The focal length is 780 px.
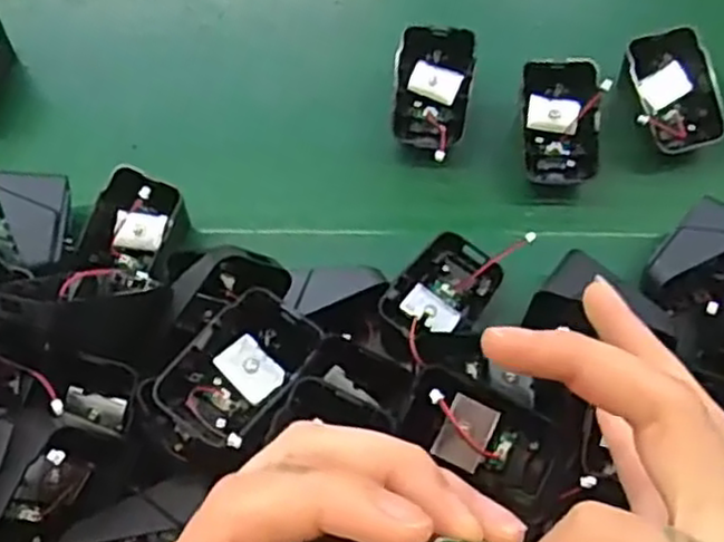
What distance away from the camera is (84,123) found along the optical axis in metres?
0.475

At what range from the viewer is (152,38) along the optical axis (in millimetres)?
498

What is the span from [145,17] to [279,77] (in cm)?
10.2

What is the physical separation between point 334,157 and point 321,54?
0.248ft

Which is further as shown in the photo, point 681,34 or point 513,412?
point 681,34

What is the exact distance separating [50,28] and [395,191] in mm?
253

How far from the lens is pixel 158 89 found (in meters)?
0.484

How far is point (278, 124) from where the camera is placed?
18.70 inches

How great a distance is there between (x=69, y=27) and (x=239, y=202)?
175mm

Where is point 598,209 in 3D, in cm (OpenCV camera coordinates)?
(13.6, -3.6, 44.8)

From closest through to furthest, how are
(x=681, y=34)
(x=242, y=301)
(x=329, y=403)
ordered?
1. (x=329, y=403)
2. (x=242, y=301)
3. (x=681, y=34)

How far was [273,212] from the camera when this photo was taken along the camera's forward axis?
45.2cm

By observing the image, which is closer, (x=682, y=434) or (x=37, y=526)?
(x=682, y=434)

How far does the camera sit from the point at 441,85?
45.5cm

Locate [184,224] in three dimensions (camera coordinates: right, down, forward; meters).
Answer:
(-0.099, -0.026, 0.432)

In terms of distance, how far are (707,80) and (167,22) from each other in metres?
0.333

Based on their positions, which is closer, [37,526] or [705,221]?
[37,526]

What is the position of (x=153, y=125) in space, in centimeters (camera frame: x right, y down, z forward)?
(-12.7, -8.9, 47.3)

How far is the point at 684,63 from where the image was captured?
452mm

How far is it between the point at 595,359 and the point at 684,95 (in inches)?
11.92

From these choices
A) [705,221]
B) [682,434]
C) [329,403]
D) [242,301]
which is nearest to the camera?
[682,434]

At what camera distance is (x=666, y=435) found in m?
0.200

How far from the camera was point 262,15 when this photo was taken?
19.79 inches
